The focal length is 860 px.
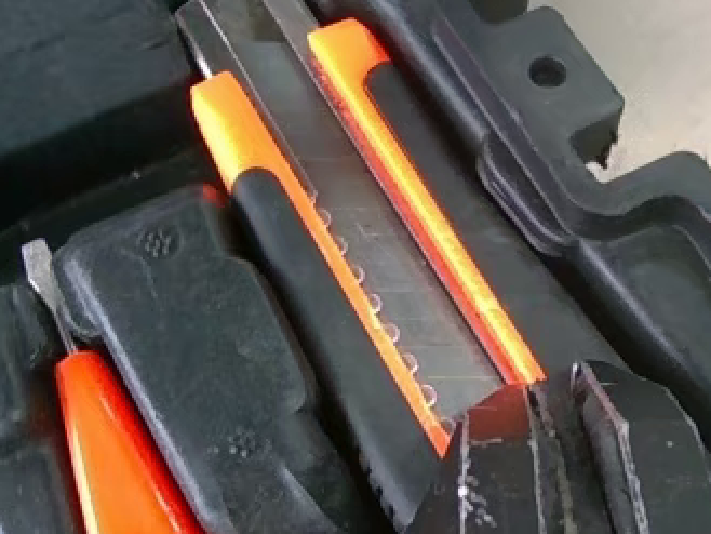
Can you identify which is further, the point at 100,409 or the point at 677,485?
the point at 100,409

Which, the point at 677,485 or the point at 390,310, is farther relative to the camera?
the point at 390,310

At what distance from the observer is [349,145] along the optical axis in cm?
12.0

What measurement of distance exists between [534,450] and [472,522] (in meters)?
0.015

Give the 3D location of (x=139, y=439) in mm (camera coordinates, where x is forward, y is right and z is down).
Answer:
(103, -25, 20)

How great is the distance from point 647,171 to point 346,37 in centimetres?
4.8

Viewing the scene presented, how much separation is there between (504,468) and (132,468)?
48 mm

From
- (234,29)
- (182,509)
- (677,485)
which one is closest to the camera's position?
(677,485)

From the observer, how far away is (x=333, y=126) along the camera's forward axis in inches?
4.77

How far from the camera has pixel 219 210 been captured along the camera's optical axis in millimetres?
116

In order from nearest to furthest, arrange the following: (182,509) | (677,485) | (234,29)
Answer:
(677,485)
(182,509)
(234,29)

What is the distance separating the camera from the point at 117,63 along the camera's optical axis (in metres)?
0.128

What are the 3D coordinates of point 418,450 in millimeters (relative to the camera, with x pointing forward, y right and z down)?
(98, 7, 21)

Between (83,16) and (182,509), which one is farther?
(83,16)

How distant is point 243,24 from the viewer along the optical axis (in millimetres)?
131

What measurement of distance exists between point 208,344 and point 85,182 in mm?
40

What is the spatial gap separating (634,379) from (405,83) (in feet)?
0.177

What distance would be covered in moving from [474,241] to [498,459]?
40mm

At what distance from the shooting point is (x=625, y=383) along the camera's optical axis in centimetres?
9.0

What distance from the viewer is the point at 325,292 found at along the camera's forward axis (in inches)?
4.27

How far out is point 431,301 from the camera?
0.108 meters

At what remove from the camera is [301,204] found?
0.115 m

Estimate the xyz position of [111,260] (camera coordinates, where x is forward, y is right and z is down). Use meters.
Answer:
(0.112, -0.030, -0.001)
